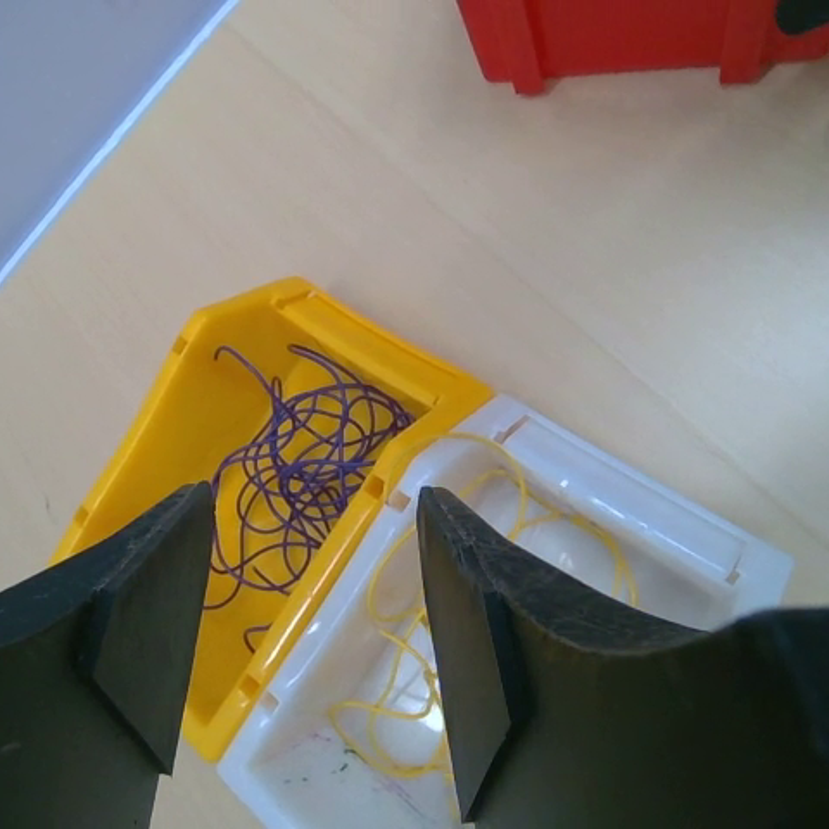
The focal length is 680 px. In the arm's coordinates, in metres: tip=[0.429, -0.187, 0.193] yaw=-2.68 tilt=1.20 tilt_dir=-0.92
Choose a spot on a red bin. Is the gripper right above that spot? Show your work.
Red bin: at (529, 42)
Going straight down, the gripper lands at: (492, 552)
Gap right in the picture ≈ 0.042 m
Gap up in the picture ≈ 0.215 m
Picture right, in the arm's axes = (cos(yaw), sin(yaw)) = (cos(-2.68), sin(-2.68)) = (-0.895, -0.445)
Picture up, in the arm's axes = (-sin(yaw), cos(yaw)) = (0.445, -0.895)
Move = gap right × picture right + gap up × picture up = 0.042 × (-0.895, -0.445) + 0.215 × (0.445, -0.895) = (0.058, -0.211) m
Target = tip + move = (0.429, -0.187) + (0.058, -0.211) = (0.487, -0.398) m
Distance to move = √(0.058² + (-0.211)²) = 0.219 m
Lined up (within 0.02 m)? 0.219 ≥ 0.02, so no
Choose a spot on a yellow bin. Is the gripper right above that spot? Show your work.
Yellow bin: at (202, 410)
Going straight down, the gripper lands at: (492, 552)
Gap right in the picture ≈ -0.119 m
Gap up in the picture ≈ 0.066 m
Picture right, in the arm's axes = (cos(yaw), sin(yaw)) = (cos(-2.68), sin(-2.68)) = (-0.895, -0.445)
Picture up, in the arm's axes = (-sin(yaw), cos(yaw)) = (0.445, -0.895)
Move = gap right × picture right + gap up × picture up = -0.119 × (-0.895, -0.445) + 0.066 × (0.445, -0.895) = (0.136, -0.006) m
Target = tip + move = (0.429, -0.187) + (0.136, -0.006) = (0.565, -0.193) m
Distance to move = √(0.136² + (-0.006)²) = 0.136 m
Lined up (within 0.02 m)? 0.136 ≥ 0.02, so no
